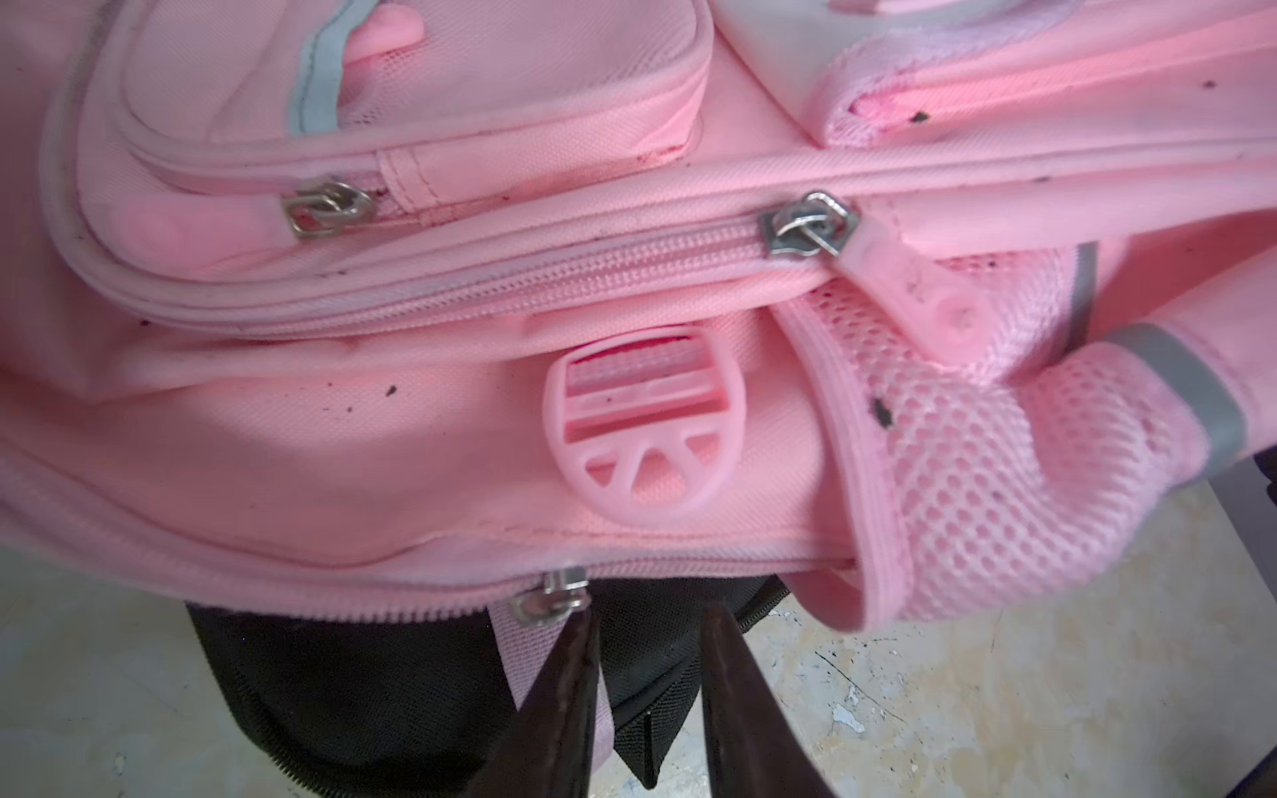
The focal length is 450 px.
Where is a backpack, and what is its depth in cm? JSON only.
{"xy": [494, 303], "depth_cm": 8.9}
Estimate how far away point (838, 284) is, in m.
0.08
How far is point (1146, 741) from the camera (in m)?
0.31
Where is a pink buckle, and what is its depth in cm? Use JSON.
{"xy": [667, 370], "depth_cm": 8.5}
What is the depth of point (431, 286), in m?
0.09
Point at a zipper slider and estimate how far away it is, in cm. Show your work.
Pixel: (325, 209)
Endpoints: (289, 222), (367, 194)
Apparent size = √((367 − 289)² + (222 − 194)²) = 83 px
True size ≈ 1.7 cm
Distance from the camera = focal length × true size ÷ apparent size = 450 × 1.7 ÷ 83 = 9.2 cm
